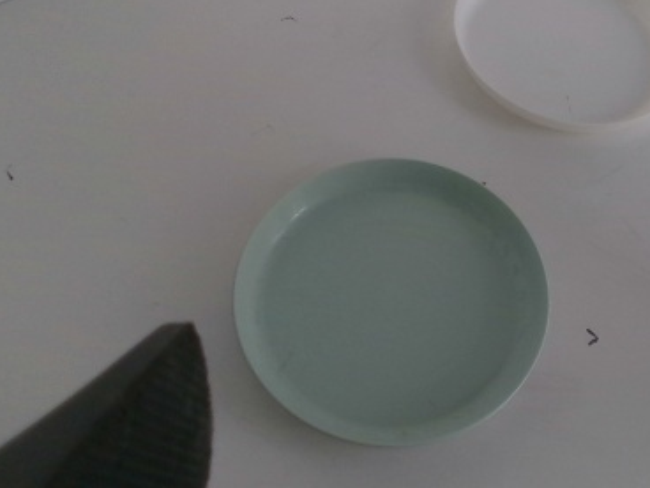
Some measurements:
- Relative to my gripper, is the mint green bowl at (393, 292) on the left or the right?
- left
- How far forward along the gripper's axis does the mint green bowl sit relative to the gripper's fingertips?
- 35.6 centimeters
